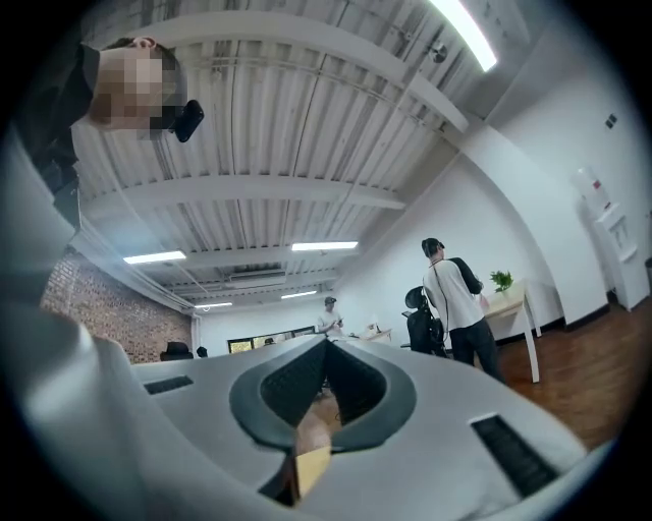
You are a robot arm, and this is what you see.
[request] Work out how far the surface at [396, 244] is from the camera's viewpoint. Measure in metres. Leave out the unit.
[reply] 2.93
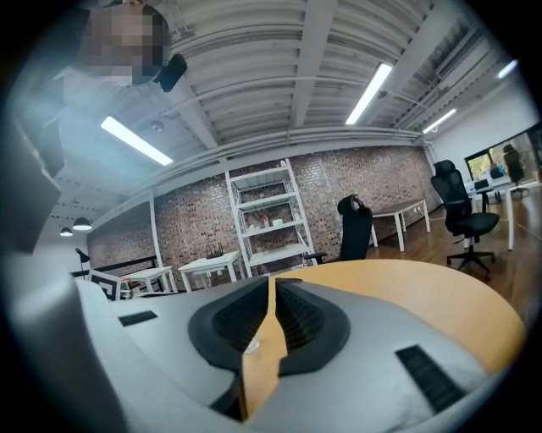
[request] Work out how far the surface at [323, 276] is from the camera's viewpoint. Measure in metres. Leave out the unit.
[reply] 0.55
